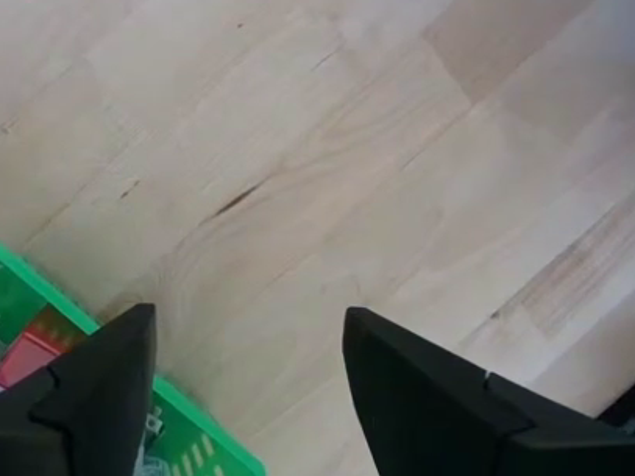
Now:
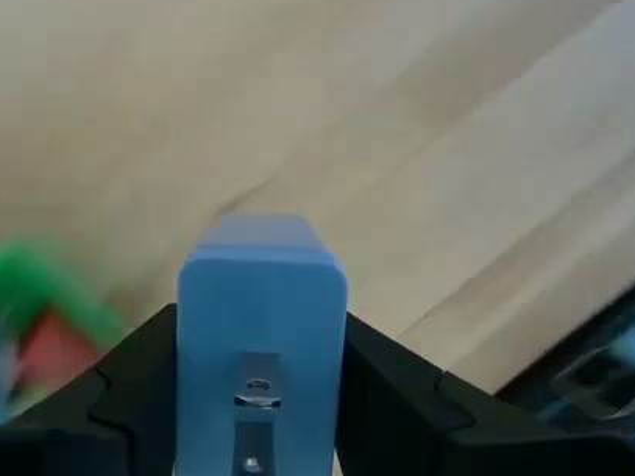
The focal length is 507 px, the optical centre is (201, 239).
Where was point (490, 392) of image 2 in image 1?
[591, 415]
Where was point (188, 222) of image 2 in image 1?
[192, 218]
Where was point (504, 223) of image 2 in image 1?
[576, 203]
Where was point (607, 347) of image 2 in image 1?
out of view
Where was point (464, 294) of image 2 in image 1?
[536, 290]
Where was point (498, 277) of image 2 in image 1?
[578, 268]
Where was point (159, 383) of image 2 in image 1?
on the gripper
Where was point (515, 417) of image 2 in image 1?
on the gripper
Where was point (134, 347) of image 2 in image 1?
on the gripper
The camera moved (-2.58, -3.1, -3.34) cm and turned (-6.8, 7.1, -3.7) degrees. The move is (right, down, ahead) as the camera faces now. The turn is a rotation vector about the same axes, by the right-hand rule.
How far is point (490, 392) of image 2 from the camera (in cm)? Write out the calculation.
Same point in image 1: (591, 415)
Lens distortion: small
Corrected for the turn = (591, 415) rotated by (6.8, -7.1, 3.7) degrees = (480, 359)
Parallax in y = 359 - 392 = -33 px
Pixels from centre = 359 - 239 = 120 px
Depth = (focal length × move down - pixels from centre × move ahead) / parallax = (507 × (-3.1) - 120 × (-3.34)) / (-33) = (-1571.7 - (-400.8)) / (-33) = -1170.9 / (-33) = 35.5 cm
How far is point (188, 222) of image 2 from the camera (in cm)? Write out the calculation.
Same point in image 1: (192, 218)
Lens distortion: small
Corrected for the turn = (192, 218) rotated by (6.8, -7.1, 3.7) degrees = (132, 154)
Parallax in y = 154 - 222 = -68 px
Pixels from centre = 154 - 239 = -85 px
Depth = (focal length × move down - pixels from centre × move ahead) / parallax = (507 × (-3.1) - (-85) × (-3.34)) / (-68) = (-1571.7 - 283.9) / (-68) = -1855.6 / (-68) = 27.3 cm
